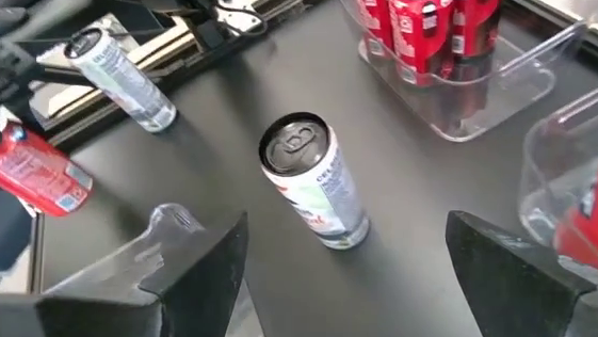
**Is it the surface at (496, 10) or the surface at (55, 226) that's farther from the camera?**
The surface at (55, 226).

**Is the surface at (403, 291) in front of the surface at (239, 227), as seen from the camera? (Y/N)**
N.

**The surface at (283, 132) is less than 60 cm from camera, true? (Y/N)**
Y.

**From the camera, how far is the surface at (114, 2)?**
Approx. 83.1 cm.

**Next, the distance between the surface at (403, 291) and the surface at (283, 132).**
Approx. 18.7 cm.

